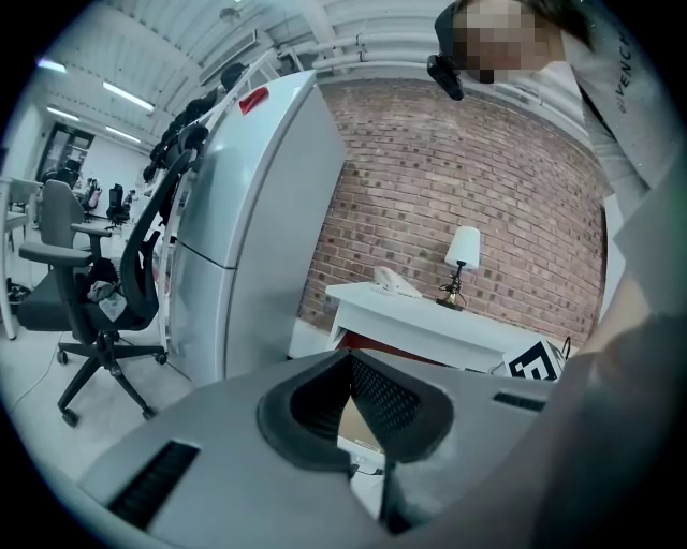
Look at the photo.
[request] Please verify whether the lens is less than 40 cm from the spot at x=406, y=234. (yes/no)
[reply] No
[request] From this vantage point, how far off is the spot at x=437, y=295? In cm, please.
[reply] Roughly 78.0 cm
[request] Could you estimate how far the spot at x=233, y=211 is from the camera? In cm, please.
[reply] Roughly 41.7 cm
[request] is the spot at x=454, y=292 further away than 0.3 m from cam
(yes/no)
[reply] Yes
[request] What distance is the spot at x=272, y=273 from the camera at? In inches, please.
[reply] Roughly 25.3 in
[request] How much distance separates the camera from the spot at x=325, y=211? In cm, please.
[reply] Roughly 89.7 cm
